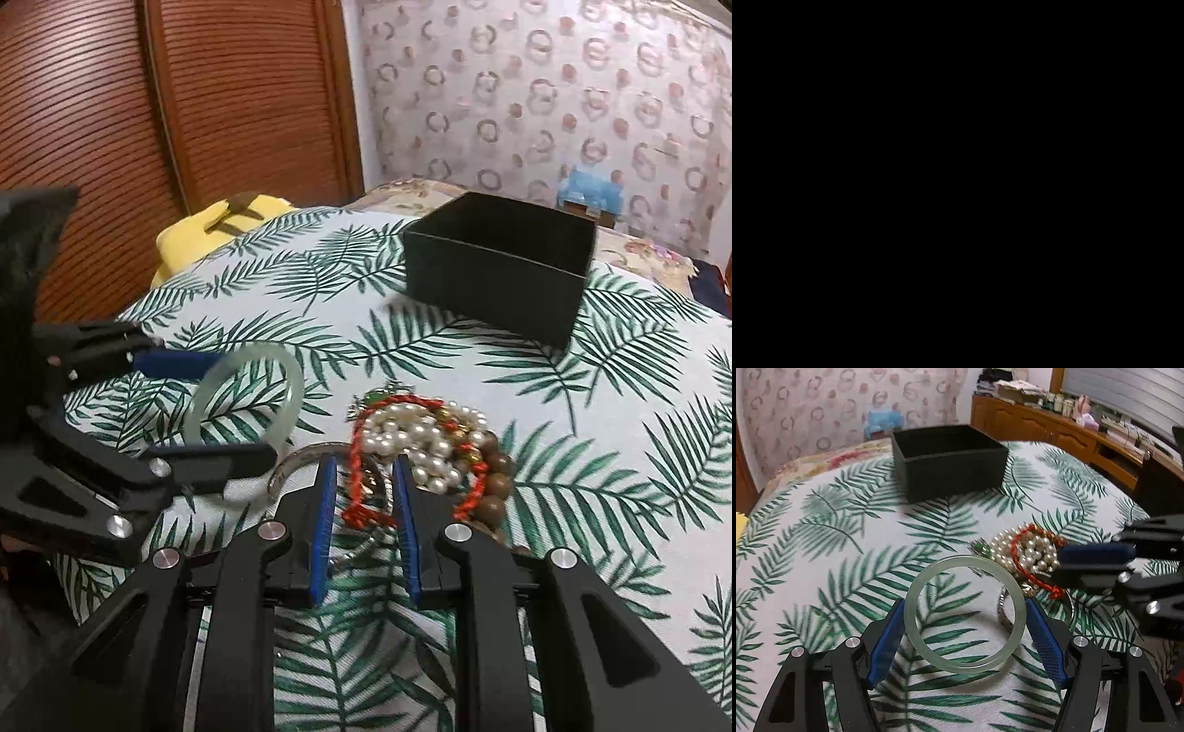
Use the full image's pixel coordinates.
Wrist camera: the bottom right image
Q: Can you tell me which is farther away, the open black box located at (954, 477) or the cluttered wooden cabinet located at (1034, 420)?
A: The cluttered wooden cabinet lies farther out.
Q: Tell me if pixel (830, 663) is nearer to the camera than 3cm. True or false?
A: false
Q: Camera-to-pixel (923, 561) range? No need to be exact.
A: 18cm, roughly.
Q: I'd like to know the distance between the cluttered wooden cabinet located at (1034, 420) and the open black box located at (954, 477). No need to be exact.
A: roughly 154cm
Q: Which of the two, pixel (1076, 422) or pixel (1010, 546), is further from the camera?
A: Pixel (1076, 422), it's more distant.
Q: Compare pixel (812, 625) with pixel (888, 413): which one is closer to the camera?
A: That's pixel (812, 625).
